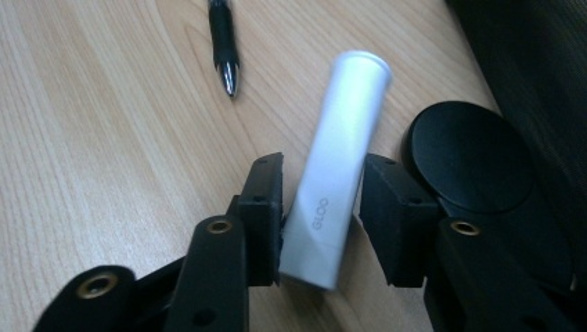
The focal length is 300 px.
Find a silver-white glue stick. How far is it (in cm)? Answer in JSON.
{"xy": [342, 158], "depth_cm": 9.5}
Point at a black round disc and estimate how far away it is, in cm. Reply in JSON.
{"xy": [465, 155], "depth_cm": 11.2}
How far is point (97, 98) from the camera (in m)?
0.133
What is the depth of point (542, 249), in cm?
10.0
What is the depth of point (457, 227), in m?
0.068
